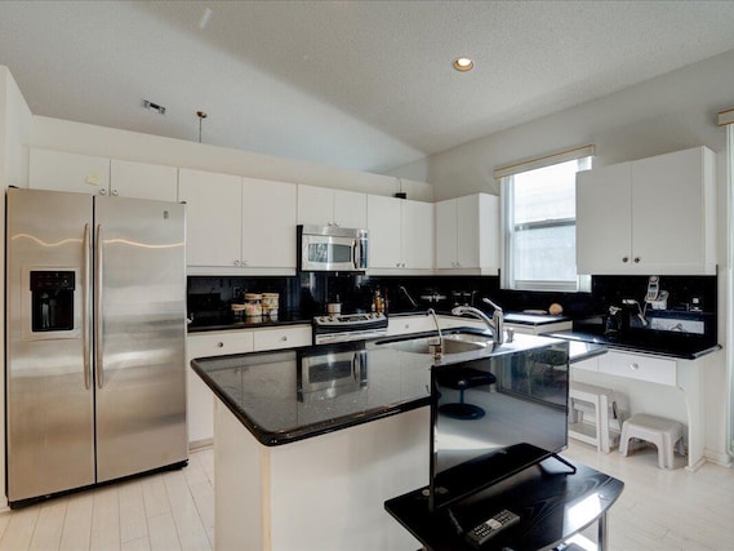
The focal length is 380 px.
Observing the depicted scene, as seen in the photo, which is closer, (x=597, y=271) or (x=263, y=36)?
(x=263, y=36)

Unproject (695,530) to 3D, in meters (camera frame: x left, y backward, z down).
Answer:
(-1.65, -1.97, 1.29)

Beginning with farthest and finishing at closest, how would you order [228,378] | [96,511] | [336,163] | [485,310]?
[336,163] → [485,310] → [96,511] → [228,378]

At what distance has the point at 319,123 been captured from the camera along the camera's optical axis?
381cm

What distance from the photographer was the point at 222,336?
2843mm

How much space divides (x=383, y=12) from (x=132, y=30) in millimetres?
1646

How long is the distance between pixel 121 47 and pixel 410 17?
200 centimetres

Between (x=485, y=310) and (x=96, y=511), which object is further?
(x=485, y=310)

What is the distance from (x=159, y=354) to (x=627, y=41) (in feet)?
11.8

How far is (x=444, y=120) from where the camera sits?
3793 millimetres

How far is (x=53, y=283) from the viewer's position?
6.86 ft

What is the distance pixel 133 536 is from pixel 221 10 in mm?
2920

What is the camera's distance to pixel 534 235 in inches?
151

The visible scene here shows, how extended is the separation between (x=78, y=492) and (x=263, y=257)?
2012 mm

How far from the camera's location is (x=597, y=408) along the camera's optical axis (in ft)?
9.31

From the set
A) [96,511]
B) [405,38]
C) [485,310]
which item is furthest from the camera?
[485,310]

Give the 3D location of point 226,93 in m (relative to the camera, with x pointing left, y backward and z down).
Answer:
(1.20, -3.23, -1.55)

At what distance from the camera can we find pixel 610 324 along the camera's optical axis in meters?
3.11

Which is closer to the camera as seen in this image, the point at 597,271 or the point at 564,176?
the point at 597,271

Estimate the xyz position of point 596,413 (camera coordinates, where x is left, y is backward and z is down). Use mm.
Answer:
(-1681, -2847, 1014)

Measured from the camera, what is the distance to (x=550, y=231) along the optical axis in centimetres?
369

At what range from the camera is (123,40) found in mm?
2549

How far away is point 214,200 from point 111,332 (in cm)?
132
